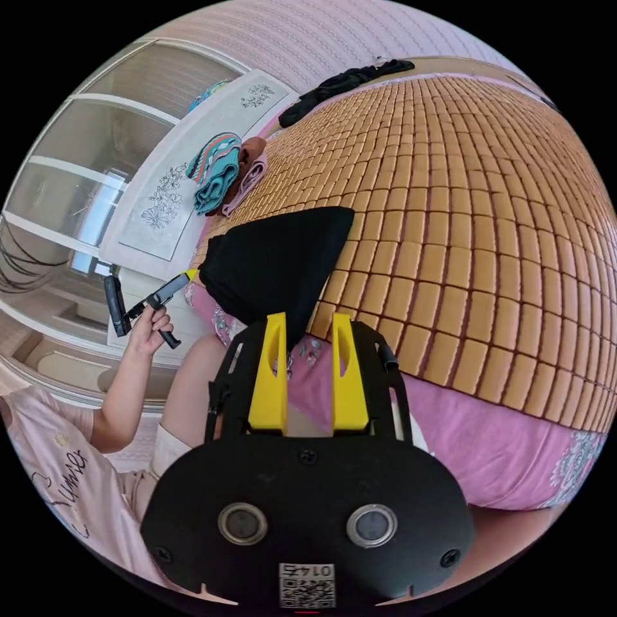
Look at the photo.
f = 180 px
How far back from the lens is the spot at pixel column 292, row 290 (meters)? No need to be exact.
0.22 meters
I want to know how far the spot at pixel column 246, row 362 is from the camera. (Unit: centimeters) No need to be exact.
8 centimeters
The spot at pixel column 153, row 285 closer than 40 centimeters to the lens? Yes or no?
no
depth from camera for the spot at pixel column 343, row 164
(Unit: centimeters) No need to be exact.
26 centimeters
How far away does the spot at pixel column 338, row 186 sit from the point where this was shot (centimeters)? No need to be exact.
24 centimeters
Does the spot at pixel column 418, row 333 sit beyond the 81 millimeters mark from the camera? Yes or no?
yes
